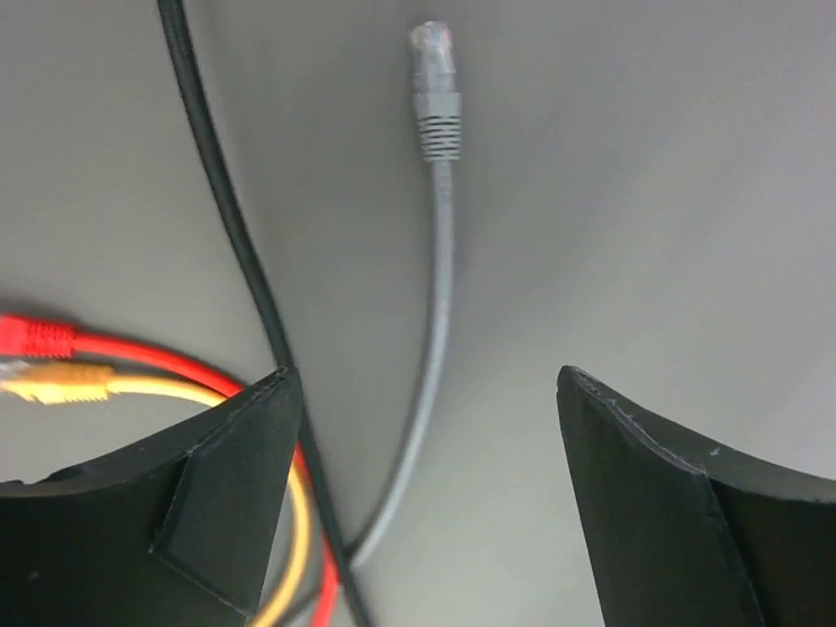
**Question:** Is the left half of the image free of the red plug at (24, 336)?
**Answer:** no

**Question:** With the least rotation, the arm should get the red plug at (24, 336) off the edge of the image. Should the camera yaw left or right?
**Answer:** right

